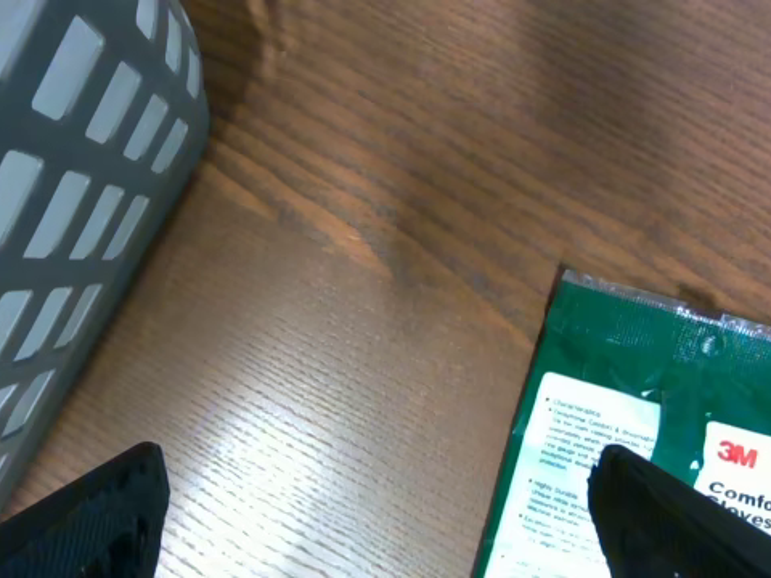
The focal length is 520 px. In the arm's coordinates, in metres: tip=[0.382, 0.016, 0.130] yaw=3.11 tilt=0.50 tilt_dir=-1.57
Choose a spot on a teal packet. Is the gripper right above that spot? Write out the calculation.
Teal packet: pixel (736, 400)
Spot straight below the gripper: (376, 379)
Offset right in the image ≈ 0.149 m
Offset up in the image ≈ -0.004 m
Image right, in the arm's axes = (cos(yaw), sin(yaw)) = (cos(3.11), sin(3.11)) = (-1.000, 0.032)
Image up, in the arm's axes = (-sin(yaw), cos(yaw)) = (-0.032, -1.000)
Move = offset right × image right + offset up × image up = 0.149 × (-1.000, 0.032) + (-0.004) × (-0.032, -1.000) = (-0.149, 0.009) m
Target = tip + move = (0.382, 0.016) + (-0.149, 0.009) = (0.233, 0.025) m
Distance to move = √((-0.149)² + 0.009²) = 0.149 m
Lined up (within 0.02 m)? 0.149 ≥ 0.02, so no
